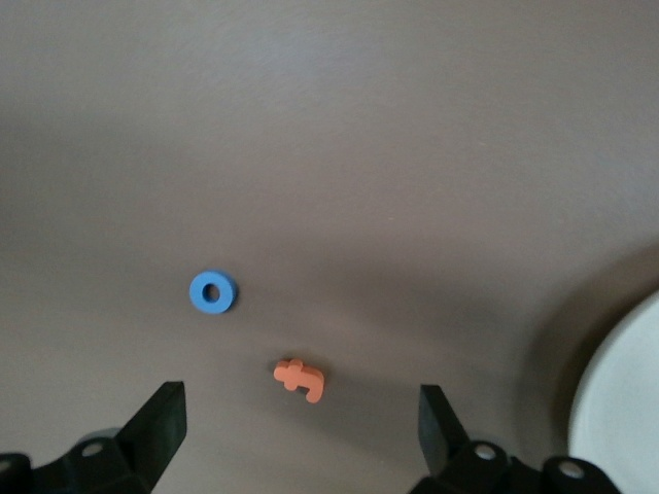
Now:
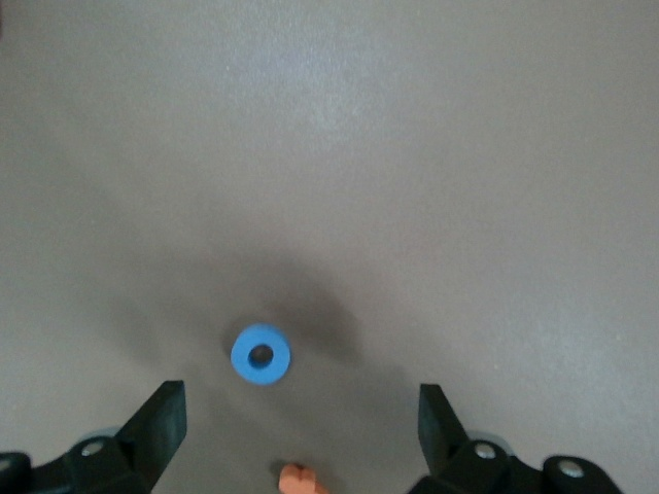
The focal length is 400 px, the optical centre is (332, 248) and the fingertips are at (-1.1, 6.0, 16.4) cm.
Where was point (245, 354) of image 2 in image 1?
[198, 296]
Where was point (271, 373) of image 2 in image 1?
[222, 303]
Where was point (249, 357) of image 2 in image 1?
[203, 294]
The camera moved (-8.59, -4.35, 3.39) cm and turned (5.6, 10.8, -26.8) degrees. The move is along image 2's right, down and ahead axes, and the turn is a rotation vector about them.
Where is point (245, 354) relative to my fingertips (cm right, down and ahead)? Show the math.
Same point in image 1: (198, 296)
Lens distortion: small
With the camera's turn undone = (198, 296) rotated by (-5.6, -10.8, 26.8) degrees = (90, 250)
Shift in x = 90 - 245 = -155 px
Pixels from centre = 90 - 332 = -242 px
Depth = (focal length * move right - pixels from centre * move ahead) / shift = (400 * (-8.59) - (-242) * 3.39) / (-155) = (-3436 - (-820.38)) / (-155) = -2615.62 / (-155) = 16.9 cm
Right of the camera = (x - centre x) * depth / focal length = (245 - 332) * 16.9 / 400 = -3.7 cm
Down from the camera = (y - centre y) * depth / focal length = (354 - 248) * 16.9 / 400 = 4.5 cm
From the fingertips = (right, down, depth) - fingertips = (-3.7, 4.5, 16.9) - (-1.1, 6.0, 16.4) = (-2.6, -1.5, 0.5) cm
Is that point where the fingertips would close? maybe
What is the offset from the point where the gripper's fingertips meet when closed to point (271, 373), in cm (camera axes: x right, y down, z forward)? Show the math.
Same point in image 1: (222, 303)
Lens distortion: small
With the camera's turn undone = (222, 303) rotated by (-5.6, -10.8, 26.8) degrees = (112, 269)
Shift in x = 112 - 271 = -159 px
Pixels from centre = 112 - 332 = -220 px
Depth = (focal length * move right - pixels from centre * move ahead) / shift = (400 * (-8.59) - (-220) * 3.39) / (-159) = (-3436 - (-745.8)) / (-159) = -2690.2 / (-159) = 16.9 cm
Right of the camera = (x - centre x) * depth / focal length = (271 - 332) * 16.9 / 400 = -2.6 cm
Down from the camera = (y - centre y) * depth / focal length = (373 - 248) * 16.9 / 400 = 5.3 cm
From the fingertips = (right, down, depth) - fingertips = (-2.6, 5.3, 16.9) - (-1.1, 6.0, 16.4) = (-1.5, -0.7, 0.5) cm
Is that point where the fingertips would close? maybe
